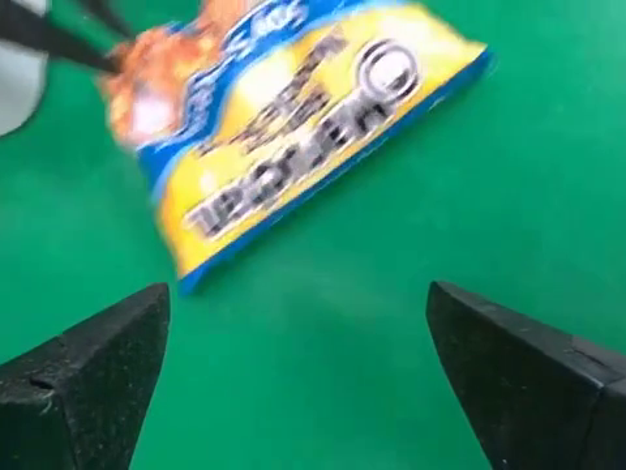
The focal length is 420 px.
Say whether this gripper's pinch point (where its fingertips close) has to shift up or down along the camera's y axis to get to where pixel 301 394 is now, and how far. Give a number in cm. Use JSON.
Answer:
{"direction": "down", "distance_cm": 4.0}

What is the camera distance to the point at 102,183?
212 millimetres

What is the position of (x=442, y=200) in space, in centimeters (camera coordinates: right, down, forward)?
(4.5, -1.2, 15.6)

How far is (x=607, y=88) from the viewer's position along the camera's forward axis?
0.148 metres

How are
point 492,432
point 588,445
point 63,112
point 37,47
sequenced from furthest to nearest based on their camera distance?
point 63,112 > point 37,47 > point 492,432 > point 588,445

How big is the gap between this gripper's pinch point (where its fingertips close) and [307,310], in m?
0.054

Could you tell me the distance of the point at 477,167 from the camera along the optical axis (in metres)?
0.155

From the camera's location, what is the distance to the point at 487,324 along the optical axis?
3.37 inches

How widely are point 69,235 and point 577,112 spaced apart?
227mm

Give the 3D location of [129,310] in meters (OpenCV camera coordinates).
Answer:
(-0.038, 0.016, 0.085)

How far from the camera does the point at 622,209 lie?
139mm

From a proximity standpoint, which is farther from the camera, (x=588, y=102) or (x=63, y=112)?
(x=63, y=112)

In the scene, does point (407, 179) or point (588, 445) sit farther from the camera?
point (407, 179)

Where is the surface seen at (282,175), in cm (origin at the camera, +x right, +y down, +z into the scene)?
(-1.1, -2.1, 15.1)

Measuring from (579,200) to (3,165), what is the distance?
0.294 m

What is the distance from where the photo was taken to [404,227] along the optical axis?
0.158 metres

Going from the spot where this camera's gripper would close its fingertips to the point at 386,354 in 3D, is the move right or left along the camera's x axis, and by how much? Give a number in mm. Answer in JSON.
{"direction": "right", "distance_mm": 26}

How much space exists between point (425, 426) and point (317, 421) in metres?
0.036

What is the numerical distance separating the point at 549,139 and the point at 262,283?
113mm

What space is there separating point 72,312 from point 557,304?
204 mm

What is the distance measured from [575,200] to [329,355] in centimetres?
9.5

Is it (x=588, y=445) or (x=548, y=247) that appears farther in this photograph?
(x=548, y=247)

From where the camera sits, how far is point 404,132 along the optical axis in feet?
0.546

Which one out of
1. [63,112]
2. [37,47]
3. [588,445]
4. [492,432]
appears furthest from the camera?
[63,112]

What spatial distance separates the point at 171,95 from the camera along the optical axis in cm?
16.3

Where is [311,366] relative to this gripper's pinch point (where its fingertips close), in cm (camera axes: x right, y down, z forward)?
(0.0, 2.9, 4.7)

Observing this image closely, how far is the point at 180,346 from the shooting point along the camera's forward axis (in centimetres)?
17.6
